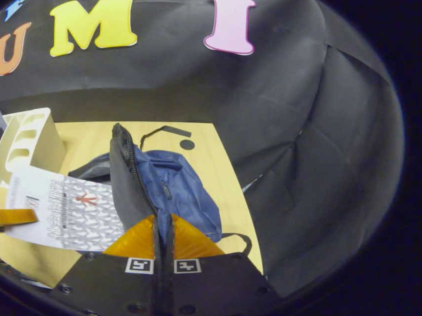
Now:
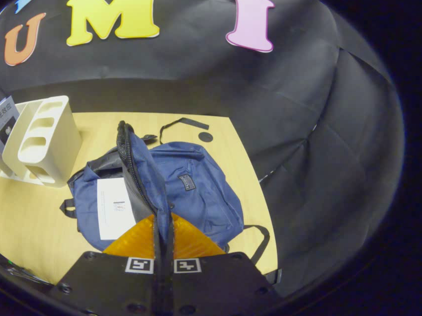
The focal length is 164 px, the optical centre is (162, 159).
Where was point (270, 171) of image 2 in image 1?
[259, 175]
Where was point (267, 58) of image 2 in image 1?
[249, 61]
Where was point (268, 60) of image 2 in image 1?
[250, 63]
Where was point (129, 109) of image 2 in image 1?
[111, 118]
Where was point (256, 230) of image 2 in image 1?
[238, 237]
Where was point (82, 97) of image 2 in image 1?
[65, 108]
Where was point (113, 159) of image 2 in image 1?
[92, 170]
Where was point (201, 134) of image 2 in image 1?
[182, 142]
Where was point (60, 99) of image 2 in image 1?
[43, 111]
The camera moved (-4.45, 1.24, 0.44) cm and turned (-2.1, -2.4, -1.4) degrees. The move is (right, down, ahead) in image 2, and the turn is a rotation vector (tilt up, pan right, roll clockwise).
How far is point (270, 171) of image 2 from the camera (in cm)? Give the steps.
Same point in image 1: (259, 175)
Lens distortion: too large to triangulate
Depth ≈ 78.2 cm
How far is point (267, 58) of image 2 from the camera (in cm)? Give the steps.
Same point in image 1: (249, 61)
Lens distortion: too large to triangulate
Depth ≈ 38.6 cm
